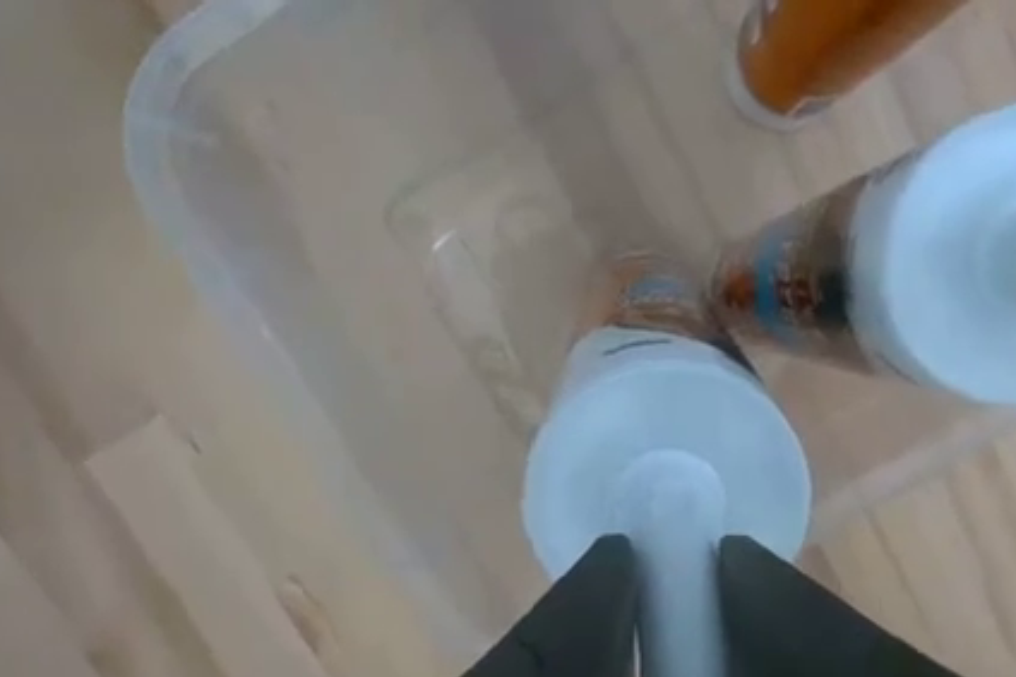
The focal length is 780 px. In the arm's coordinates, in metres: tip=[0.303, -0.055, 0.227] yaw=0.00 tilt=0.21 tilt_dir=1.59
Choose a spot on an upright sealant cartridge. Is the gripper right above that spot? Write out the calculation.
Upright sealant cartridge: at (664, 488)
Spot straight below the gripper: (678, 566)
Offset right in the image ≈ -0.002 m
Offset up in the image ≈ 0.010 m
Image right, in the arm's axes = (cos(yaw), sin(yaw)) = (cos(0.00), sin(0.00)) = (1.000, 0.000)
Image up, in the arm's axes = (-sin(yaw), cos(yaw)) = (0.000, 1.000)
Move = offset right × image right + offset up × image up = -0.002 × (1.000, 0.000) + 0.010 × (0.000, 1.000) = (-0.002, 0.010) m
Target = tip + move = (0.303, -0.055) + (-0.002, 0.010) = (0.301, -0.045) m
Length of the move = √((-0.002)² + 0.010²) = 0.010 m
Lined up (within 0.02 m)? 0.010 < 0.02, so yes
